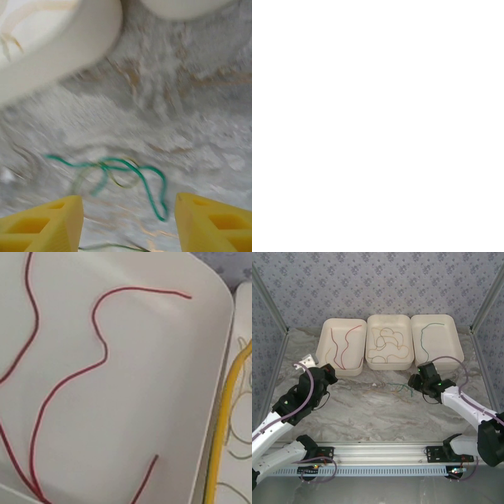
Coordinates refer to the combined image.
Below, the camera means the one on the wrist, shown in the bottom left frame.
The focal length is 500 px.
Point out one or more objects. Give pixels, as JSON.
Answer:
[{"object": "yellow cable", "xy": [218, 430]}]

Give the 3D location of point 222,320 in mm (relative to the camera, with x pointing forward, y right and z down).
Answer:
(551, 108, -64)

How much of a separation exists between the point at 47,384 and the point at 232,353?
10.29 inches

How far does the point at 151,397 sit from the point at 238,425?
11.4 centimetres

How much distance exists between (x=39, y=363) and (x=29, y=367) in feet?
0.039

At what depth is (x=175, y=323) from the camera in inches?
23.64

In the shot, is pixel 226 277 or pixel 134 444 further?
pixel 226 277

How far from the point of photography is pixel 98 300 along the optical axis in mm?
565

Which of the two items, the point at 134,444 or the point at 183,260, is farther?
the point at 183,260

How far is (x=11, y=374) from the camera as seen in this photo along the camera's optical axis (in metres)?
0.455

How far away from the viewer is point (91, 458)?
44.0cm

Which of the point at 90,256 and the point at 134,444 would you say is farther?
the point at 90,256

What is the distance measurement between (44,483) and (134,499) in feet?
0.252

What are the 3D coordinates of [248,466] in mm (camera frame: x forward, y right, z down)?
(524, 134, 97)

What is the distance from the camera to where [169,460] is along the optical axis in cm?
45.2

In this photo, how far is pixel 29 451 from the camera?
0.418 m

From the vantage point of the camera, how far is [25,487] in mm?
398

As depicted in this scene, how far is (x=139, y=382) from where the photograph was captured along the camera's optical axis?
520mm
